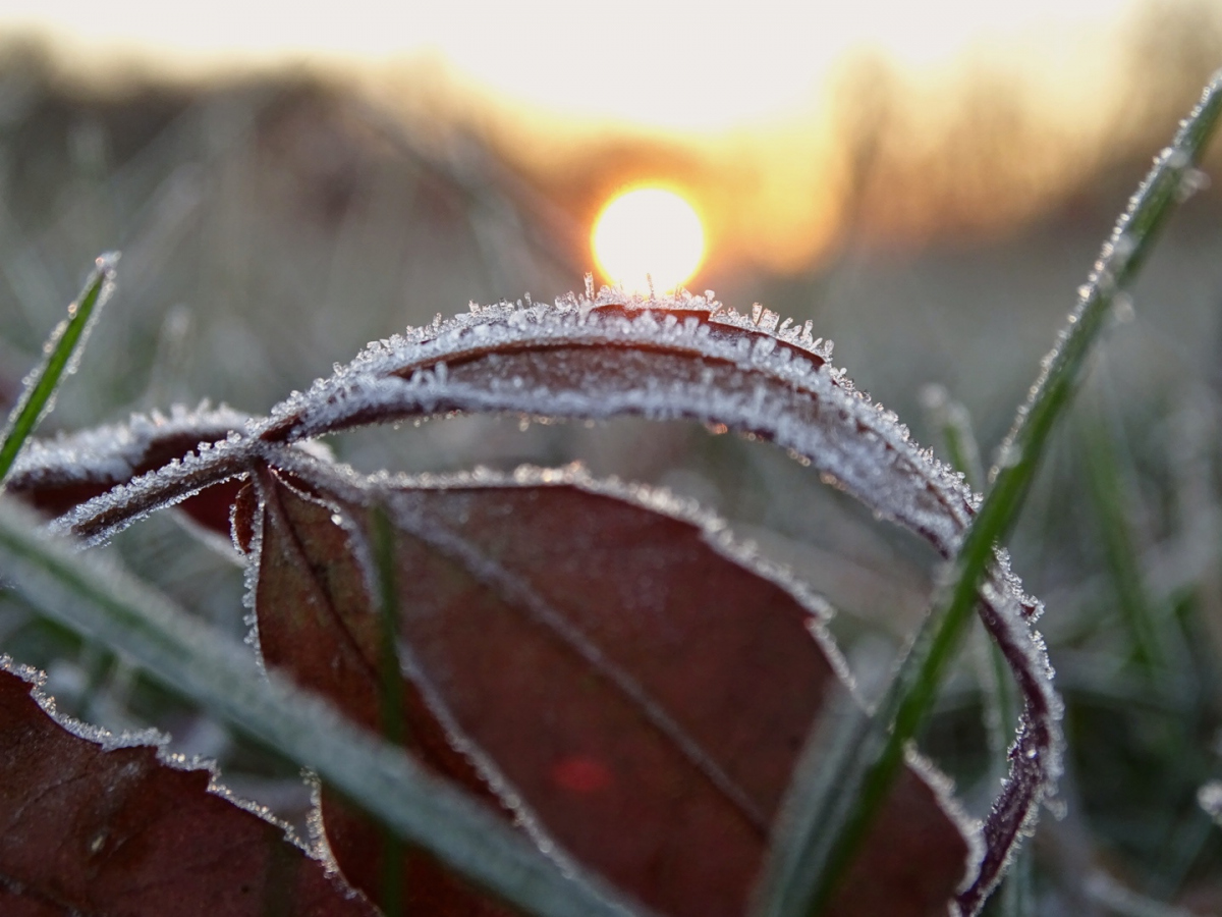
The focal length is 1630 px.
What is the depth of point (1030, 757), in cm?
9.3
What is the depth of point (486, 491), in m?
0.099
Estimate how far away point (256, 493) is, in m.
0.096
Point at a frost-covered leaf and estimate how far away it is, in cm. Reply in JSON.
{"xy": [659, 385], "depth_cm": 9.2}
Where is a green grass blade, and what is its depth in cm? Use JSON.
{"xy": [1122, 550], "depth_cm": 15.0}
